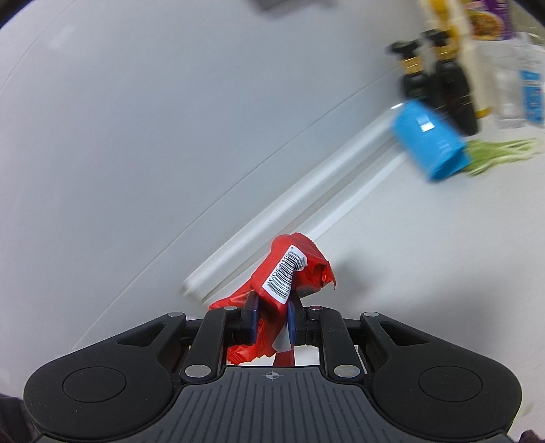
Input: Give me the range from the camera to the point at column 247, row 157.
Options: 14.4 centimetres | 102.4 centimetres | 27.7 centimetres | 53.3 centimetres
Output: 27.7 centimetres
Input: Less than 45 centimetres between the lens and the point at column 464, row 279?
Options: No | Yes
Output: Yes
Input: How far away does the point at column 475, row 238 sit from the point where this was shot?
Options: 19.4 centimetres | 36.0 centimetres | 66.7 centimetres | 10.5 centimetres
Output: 19.4 centimetres
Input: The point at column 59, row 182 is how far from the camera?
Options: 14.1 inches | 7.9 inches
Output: 7.9 inches
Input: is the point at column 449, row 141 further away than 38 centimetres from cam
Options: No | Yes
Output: No
